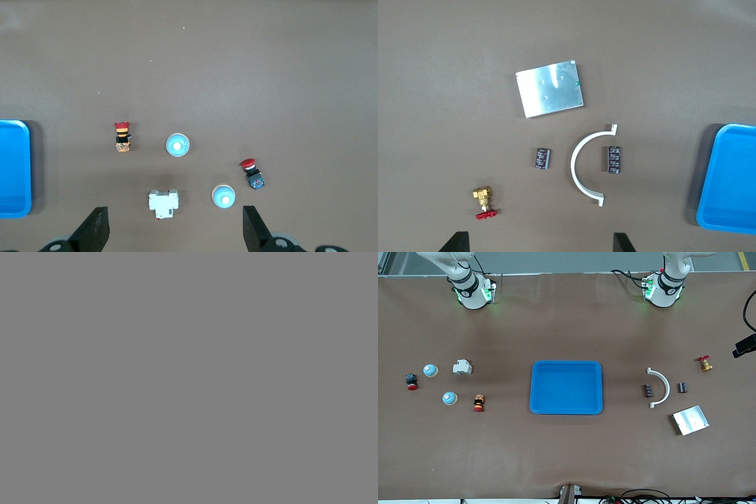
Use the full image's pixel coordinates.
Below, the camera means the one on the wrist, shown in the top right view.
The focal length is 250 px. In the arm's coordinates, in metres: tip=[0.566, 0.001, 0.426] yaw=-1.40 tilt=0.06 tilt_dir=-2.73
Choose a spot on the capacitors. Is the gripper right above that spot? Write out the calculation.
Capacitors: pixel (542, 157)
Going straight down, the gripper lands at: (549, 155)
Offset right in the image ≈ -0.016 m
Offset up in the image ≈ -0.004 m
Image right, in the arm's axes = (cos(yaw), sin(yaw)) = (cos(-1.40), sin(-1.40)) = (0.170, -0.985)
Image up, in the arm's axes = (-sin(yaw), cos(yaw)) = (0.985, 0.170)
Move = offset right × image right + offset up × image up = -0.016 × (0.170, -0.985) + (-0.004) × (0.985, 0.170) = (-0.007, 0.015) m
Goal = tip + move = (0.566, 0.001) + (-0.007, 0.015) = (0.559, 0.016) m
Length of the move = √((-0.007)² + 0.015²) = 0.017 m
Lined up (within 0.02 m)? 0.017 < 0.02, so yes
